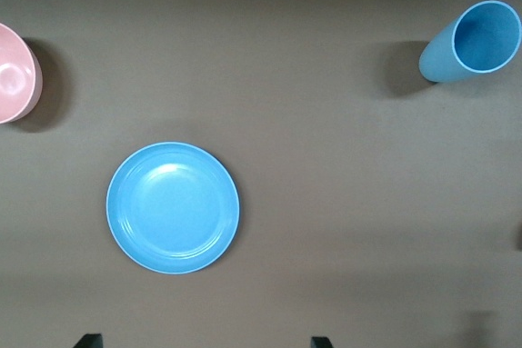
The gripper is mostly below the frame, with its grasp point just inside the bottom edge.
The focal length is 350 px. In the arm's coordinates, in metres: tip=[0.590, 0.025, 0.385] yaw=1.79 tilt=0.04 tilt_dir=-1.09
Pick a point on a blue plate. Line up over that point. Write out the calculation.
Blue plate: pixel (174, 206)
Where the gripper would land: (232, 225)
Gap right in the image ≈ -0.089 m
Gap up in the image ≈ 0.029 m
Image right, in the arm's axes = (cos(yaw), sin(yaw)) = (cos(1.79), sin(1.79)) = (-0.217, 0.976)
Image up, in the arm's axes = (-sin(yaw), cos(yaw)) = (-0.976, -0.217)
Move = gap right × image right + gap up × image up = -0.089 × (-0.217, 0.976) + 0.029 × (-0.976, -0.217) = (-0.009, -0.093) m
Goal = tip + move = (0.590, 0.025) + (-0.009, -0.093) = (0.581, -0.068) m
Distance to move = √((-0.009)² + (-0.093)²) = 0.093 m
Lined up before the move (within 0.02 m)? 0.093 ≥ 0.02, so no
